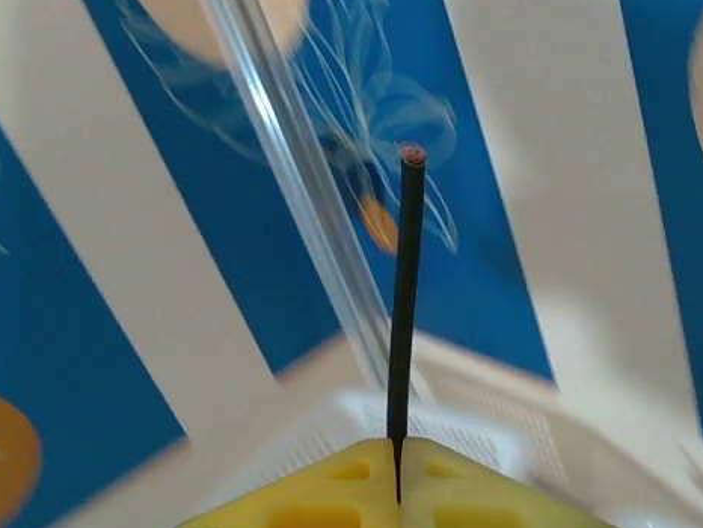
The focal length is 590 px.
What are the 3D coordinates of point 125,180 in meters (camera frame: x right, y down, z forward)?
(-0.211, -0.079, 0.569)

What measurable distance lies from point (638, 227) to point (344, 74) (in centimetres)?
28.7

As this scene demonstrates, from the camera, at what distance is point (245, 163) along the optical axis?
62.2 cm

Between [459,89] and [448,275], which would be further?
[448,275]

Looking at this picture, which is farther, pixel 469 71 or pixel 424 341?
pixel 424 341

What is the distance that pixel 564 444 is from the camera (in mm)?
516

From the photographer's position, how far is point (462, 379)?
618 millimetres

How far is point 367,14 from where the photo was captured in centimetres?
44.6

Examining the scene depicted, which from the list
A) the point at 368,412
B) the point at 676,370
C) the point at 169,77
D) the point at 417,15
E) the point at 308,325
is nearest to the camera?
the point at 676,370

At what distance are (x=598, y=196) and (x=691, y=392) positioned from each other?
14.1 cm

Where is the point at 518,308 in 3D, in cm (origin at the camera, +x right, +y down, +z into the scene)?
(13.6, 3.6, 47.4)

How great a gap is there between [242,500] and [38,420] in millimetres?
565

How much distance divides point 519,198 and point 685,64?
0.508ft

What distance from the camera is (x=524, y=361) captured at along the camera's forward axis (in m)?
0.505

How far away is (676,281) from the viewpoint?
33.1 cm

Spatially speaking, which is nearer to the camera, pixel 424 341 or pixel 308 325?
pixel 424 341

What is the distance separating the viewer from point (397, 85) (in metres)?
0.460

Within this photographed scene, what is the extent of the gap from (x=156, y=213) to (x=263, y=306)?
0.151 metres

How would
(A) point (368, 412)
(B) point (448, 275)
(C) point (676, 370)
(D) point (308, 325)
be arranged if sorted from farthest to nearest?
(D) point (308, 325) > (A) point (368, 412) > (B) point (448, 275) > (C) point (676, 370)

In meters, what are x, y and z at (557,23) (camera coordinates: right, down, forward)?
(0.112, -0.131, 0.314)

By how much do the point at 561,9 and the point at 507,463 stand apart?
35.2 centimetres

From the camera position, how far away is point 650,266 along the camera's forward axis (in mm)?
341

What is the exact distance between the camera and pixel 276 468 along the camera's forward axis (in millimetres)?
613
